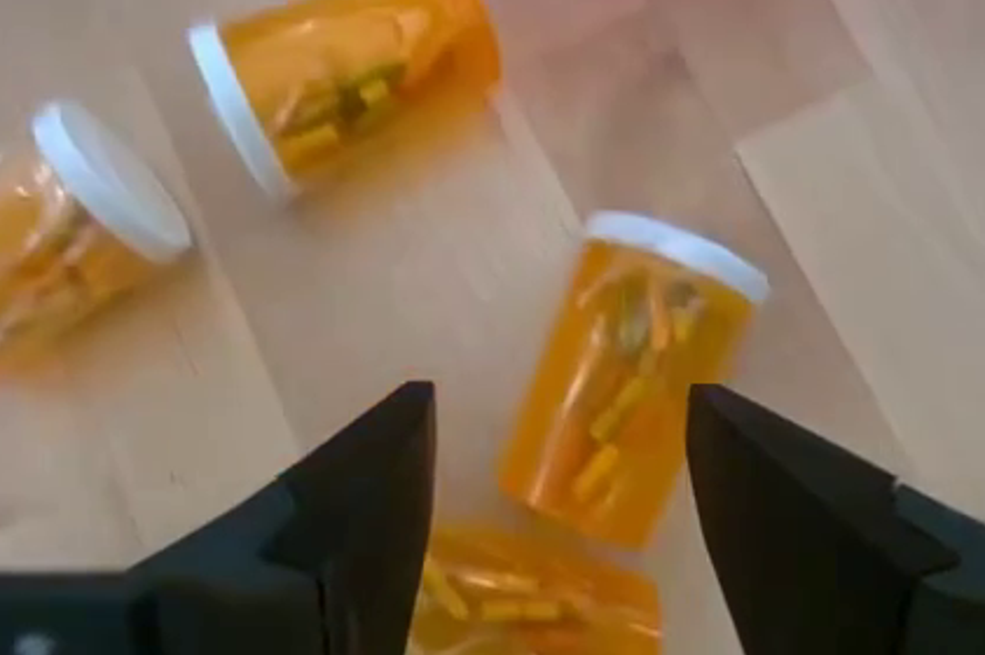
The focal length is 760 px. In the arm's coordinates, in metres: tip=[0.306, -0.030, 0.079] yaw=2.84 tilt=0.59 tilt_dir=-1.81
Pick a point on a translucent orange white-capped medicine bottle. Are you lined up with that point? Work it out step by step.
Translucent orange white-capped medicine bottle: at (54, 228)
Going straight down, the gripper lands at: (560, 447)
Error right in the picture ~ -0.112 m
Error up in the picture ~ 0.048 m
Picture right, in the arm's axes = (cos(yaw), sin(yaw)) = (cos(2.84), sin(2.84)) = (-0.955, 0.297)
Picture up, in the arm's axes = (-sin(yaw), cos(yaw)) = (-0.297, -0.955)
Move = error right * picture right + error up * picture up = -0.112 * (-0.955, 0.297) + 0.048 * (-0.297, -0.955) = (0.093, -0.079) m
Goal = tip + move = (0.306, -0.030) + (0.093, -0.079) = (0.399, -0.109) m
Distance to move = sqrt(0.093**2 + (-0.079)**2) = 0.122 m
Lined up (within 0.02 m)? 0.122 >= 0.02, so no
